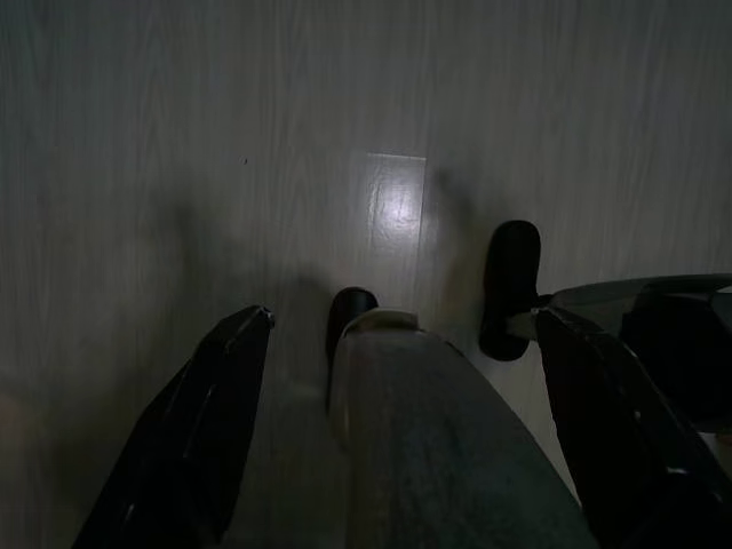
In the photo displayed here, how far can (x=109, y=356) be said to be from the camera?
23.72 inches

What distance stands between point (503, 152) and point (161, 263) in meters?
0.474

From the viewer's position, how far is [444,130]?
61.5 cm

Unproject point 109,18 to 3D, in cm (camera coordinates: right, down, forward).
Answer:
(-31.8, -31.0, 56.3)

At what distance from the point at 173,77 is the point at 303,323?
353mm

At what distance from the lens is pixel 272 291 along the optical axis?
617mm

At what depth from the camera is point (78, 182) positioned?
0.581 meters

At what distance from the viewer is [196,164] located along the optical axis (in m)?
0.594

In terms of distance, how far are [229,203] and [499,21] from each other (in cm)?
42.4

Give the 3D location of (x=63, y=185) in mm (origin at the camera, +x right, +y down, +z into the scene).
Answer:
(-385, -110, 580)

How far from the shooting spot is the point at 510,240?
0.619m

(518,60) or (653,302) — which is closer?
(653,302)

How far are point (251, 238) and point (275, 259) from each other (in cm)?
4.1

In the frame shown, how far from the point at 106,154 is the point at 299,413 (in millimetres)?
418

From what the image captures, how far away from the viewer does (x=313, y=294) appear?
2.040 ft

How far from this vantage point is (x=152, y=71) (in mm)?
577

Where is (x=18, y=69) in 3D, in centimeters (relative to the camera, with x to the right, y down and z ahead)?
(-42.7, -24.8, 56.3)

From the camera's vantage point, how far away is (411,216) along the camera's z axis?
624 mm

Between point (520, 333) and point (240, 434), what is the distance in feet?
1.704

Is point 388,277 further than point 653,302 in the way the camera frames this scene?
Yes
